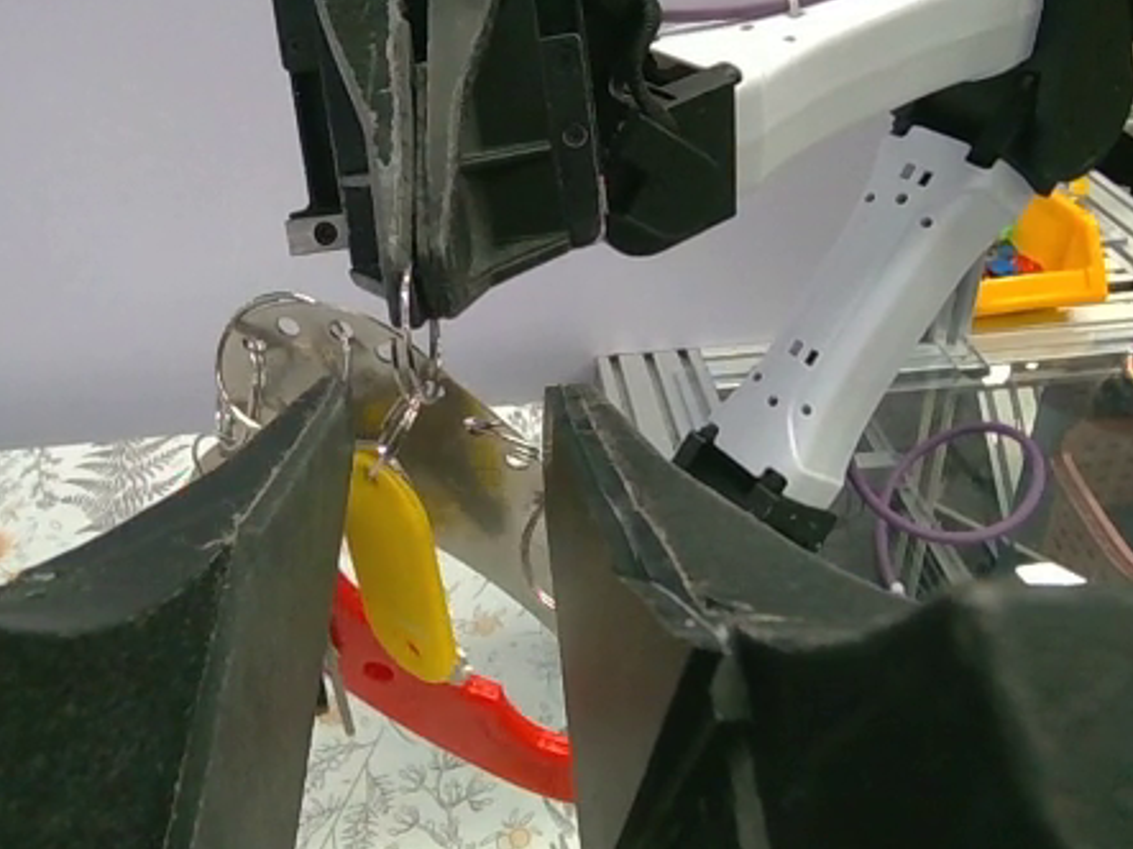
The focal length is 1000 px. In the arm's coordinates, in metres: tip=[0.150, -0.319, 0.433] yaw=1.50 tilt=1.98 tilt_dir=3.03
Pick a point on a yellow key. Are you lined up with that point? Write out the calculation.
Yellow key: pixel (390, 528)
Spot straight below the gripper: (456, 524)
Error right in the image: about -0.010 m
Error up in the image: about -0.002 m
Image right, in the arm's axes = (cos(yaw), sin(yaw)) = (cos(1.50), sin(1.50)) = (0.071, 0.997)
Image up, in the arm's axes = (-sin(yaw), cos(yaw)) = (-0.997, 0.071)
Move = error right * image right + error up * image up = -0.010 * (0.071, 0.997) + (-0.002) * (-0.997, 0.071) = (0.001, -0.010) m
Goal = tip + move = (0.150, -0.319) + (0.001, -0.010) = (0.151, -0.329) m
Length of the move = sqrt(0.001^2 + (-0.010)^2) = 0.010 m
Lined up (within 0.02 m)? 0.010 < 0.02, so yes
